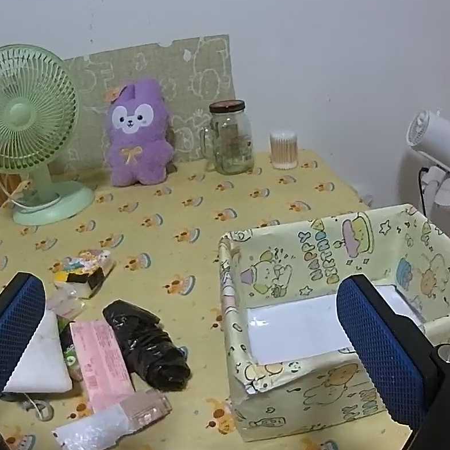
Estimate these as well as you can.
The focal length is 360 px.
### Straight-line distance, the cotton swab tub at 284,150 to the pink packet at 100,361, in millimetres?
538

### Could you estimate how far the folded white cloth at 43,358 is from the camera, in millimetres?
252

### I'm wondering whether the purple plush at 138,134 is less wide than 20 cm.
Yep.

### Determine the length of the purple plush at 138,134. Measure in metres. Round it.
0.22

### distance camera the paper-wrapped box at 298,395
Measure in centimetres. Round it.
17

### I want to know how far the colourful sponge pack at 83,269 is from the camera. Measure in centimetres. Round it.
41

